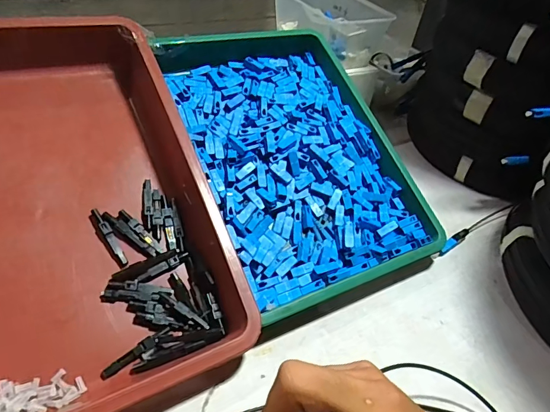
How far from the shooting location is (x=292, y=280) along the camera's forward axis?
15.18 inches

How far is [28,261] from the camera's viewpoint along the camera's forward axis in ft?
1.107

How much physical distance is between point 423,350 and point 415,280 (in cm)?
8.2

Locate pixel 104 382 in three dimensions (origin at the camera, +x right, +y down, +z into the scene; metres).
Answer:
(-0.129, 0.133, 0.314)

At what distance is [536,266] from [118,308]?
1.235ft

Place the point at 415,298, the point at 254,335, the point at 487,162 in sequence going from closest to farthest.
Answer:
1. the point at 254,335
2. the point at 415,298
3. the point at 487,162

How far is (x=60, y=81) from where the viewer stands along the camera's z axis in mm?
417

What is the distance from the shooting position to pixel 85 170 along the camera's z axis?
1.266 feet

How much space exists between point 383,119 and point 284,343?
0.448 metres

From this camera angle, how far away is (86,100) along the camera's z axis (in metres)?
0.418

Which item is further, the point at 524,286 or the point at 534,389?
the point at 524,286

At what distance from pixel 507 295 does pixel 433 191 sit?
0.171 m

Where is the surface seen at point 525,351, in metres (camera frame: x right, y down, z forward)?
(0.226, 0.132, 0.375)

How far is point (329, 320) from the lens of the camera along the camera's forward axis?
14.96 inches

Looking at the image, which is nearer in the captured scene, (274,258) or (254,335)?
(254,335)

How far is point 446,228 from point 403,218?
3.57 inches

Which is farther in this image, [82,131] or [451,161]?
[451,161]

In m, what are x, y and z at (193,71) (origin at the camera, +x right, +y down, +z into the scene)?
(-0.093, -0.154, 0.475)

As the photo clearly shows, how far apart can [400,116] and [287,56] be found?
239 mm

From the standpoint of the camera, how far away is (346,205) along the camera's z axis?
442 millimetres

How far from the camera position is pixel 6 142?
1.237 feet

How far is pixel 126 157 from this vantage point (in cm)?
40.3

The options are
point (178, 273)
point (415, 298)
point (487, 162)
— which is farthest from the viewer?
point (487, 162)
